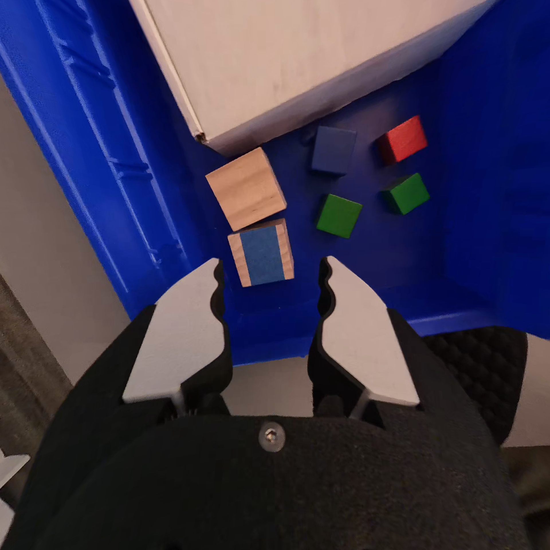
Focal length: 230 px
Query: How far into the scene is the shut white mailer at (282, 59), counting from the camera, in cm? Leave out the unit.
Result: 11.0
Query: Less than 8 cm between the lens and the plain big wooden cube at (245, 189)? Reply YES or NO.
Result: NO
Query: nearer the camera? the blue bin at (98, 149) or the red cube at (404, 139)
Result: blue bin
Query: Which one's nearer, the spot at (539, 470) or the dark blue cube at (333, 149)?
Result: dark blue cube at (333, 149)
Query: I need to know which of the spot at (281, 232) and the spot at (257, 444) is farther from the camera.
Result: spot at (281, 232)
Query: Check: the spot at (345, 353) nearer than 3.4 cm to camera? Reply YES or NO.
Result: NO
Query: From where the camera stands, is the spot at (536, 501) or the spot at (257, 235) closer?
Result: spot at (257, 235)
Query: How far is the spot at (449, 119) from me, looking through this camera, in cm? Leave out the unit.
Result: 15.1
